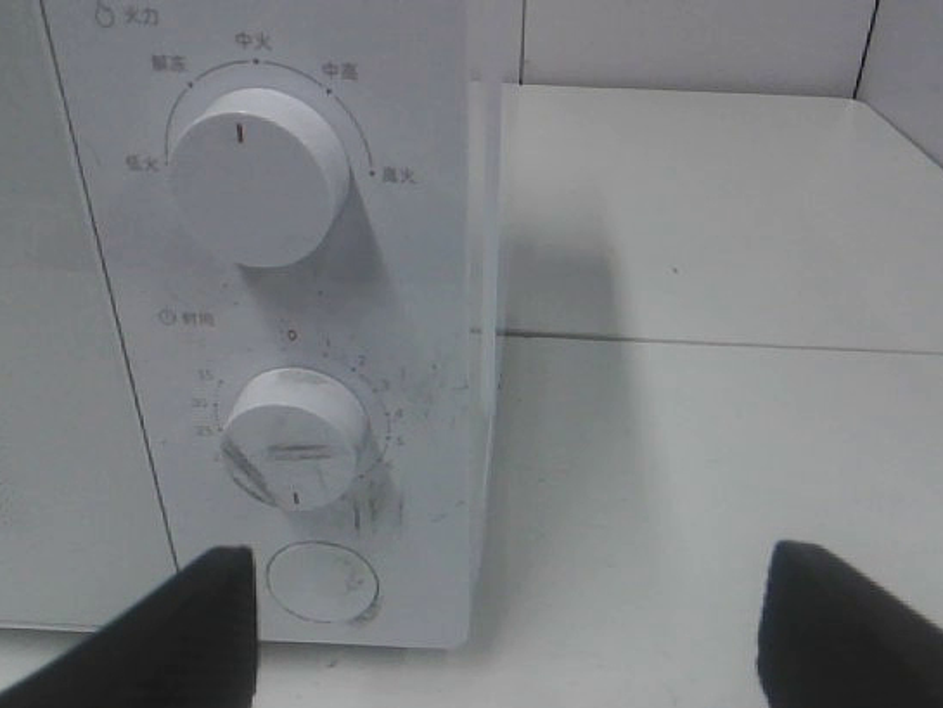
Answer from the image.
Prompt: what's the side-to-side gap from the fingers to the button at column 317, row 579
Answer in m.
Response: I'd say 0.058m left.

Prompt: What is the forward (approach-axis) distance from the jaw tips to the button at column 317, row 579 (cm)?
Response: 13.5cm in the pointing direction.

